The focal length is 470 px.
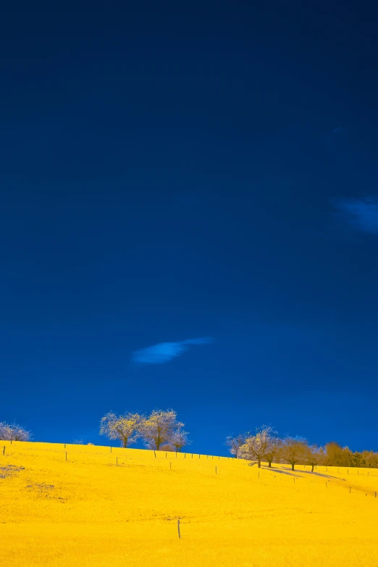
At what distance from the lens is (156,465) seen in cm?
7831

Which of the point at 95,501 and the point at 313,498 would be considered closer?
the point at 95,501

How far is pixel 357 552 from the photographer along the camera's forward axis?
117 feet

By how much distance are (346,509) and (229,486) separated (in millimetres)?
16324

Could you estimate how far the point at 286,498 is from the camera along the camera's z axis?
66.8 metres

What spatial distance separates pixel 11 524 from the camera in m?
43.6

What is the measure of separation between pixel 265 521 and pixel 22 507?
26.0m

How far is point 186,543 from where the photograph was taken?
38688 millimetres

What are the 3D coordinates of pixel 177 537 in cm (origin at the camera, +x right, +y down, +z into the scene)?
(-104, 2216, 4141)

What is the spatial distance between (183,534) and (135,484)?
2346cm

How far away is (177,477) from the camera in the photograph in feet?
236

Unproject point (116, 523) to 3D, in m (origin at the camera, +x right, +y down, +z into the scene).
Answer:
(-7.22, 24.02, 47.59)

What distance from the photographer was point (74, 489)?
58.0 meters

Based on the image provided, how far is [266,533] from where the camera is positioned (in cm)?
4459

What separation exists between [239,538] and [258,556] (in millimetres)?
7753

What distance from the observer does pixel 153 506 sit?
54.8 m

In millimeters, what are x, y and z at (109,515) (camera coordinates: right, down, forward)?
(-8378, 24484, 50188)

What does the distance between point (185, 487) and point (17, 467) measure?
22.8 m

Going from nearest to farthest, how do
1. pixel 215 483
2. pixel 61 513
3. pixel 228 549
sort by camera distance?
pixel 228 549 → pixel 61 513 → pixel 215 483

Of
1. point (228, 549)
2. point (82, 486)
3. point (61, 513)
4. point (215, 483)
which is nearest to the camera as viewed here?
point (228, 549)

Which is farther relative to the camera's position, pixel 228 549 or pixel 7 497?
pixel 7 497

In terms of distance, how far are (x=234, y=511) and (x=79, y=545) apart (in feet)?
78.9

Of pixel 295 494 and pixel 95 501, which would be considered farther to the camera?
pixel 295 494
